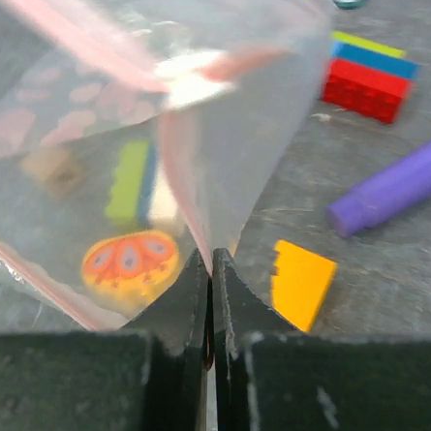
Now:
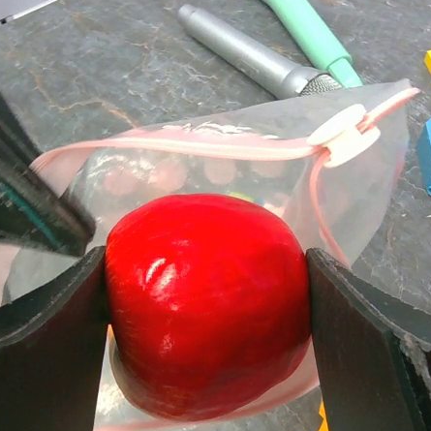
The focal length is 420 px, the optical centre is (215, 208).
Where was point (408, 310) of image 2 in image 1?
on the gripper
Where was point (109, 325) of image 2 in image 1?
moved
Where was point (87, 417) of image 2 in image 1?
on the gripper
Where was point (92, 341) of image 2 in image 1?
on the gripper
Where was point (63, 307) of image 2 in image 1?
on the gripper
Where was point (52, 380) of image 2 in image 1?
on the gripper
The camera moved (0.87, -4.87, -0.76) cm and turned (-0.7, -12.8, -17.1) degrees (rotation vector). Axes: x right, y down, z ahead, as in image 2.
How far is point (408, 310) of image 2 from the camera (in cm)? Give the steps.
Same point in image 1: it moves with the camera, so can't triangulate
Estimated depth ≈ 9.0 cm
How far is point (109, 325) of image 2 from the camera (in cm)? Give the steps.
Same point in image 1: it moved, so can't triangulate
Estimated depth ≈ 13.0 cm
